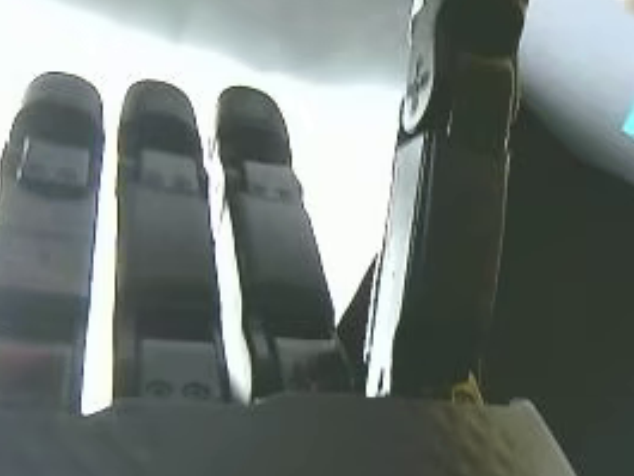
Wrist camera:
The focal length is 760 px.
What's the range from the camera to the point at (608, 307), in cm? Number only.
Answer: 62.3
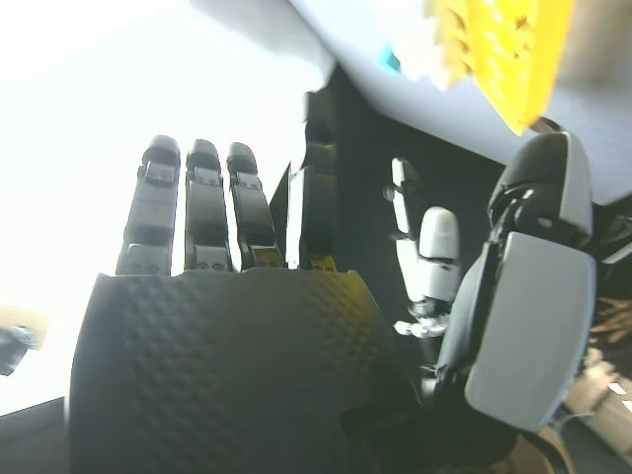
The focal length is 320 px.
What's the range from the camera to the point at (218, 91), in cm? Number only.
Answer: 46.7
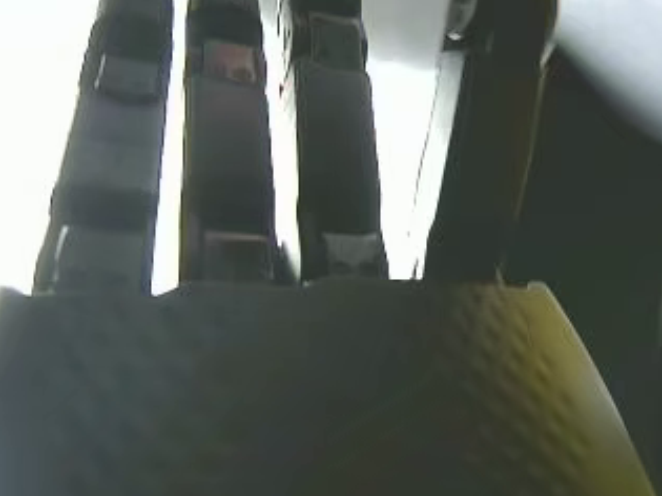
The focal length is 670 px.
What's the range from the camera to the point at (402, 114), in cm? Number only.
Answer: 43.2
